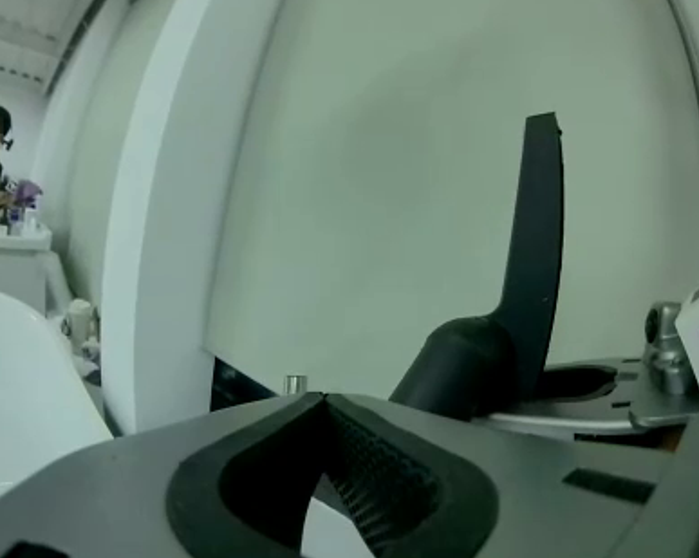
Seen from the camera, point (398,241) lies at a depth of 40.7 cm.
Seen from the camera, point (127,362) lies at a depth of 41.9 cm.
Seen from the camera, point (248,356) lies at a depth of 53.0 cm.
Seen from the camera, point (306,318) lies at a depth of 48.3 cm.
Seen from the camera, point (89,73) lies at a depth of 111.1 cm.
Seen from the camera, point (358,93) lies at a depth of 42.4 cm.
